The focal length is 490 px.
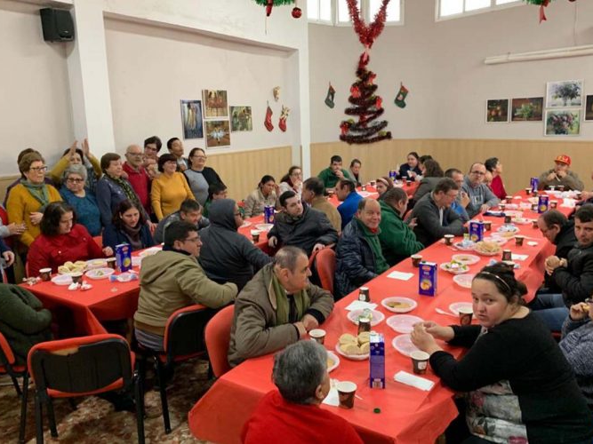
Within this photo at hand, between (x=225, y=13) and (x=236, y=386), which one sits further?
(x=225, y=13)

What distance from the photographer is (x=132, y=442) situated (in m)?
3.33

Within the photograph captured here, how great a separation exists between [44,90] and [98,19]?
4.06ft

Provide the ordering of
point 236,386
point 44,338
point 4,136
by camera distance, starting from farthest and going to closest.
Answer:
point 4,136 > point 44,338 > point 236,386

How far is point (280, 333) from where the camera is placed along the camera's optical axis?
8.71 ft

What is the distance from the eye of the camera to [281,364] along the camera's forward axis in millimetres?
1855

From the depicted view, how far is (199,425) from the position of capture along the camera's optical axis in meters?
2.51

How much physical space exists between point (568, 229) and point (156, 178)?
4.97 meters

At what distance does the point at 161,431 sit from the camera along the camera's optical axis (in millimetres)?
3445

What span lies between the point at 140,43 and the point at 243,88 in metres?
2.67

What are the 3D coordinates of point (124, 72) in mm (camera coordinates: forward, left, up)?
(7577, 2700, 2345)

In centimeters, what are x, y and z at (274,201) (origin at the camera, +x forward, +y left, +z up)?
(703, 32, 30)

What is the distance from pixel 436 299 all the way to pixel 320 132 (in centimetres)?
966

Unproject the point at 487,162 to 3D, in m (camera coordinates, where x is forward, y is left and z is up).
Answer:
(8.51, -3.35, 1.03)

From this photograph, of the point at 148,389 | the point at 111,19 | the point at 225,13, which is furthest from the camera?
the point at 225,13

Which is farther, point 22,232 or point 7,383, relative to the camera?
point 22,232

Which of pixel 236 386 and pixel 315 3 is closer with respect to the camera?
pixel 236 386

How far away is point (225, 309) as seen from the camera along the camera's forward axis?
2911 millimetres

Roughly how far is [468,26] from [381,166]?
4026 mm

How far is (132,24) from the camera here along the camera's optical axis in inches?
300

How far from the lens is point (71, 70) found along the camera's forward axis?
6.72 meters

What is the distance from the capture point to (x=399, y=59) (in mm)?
12799

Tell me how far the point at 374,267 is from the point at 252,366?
6.23 ft
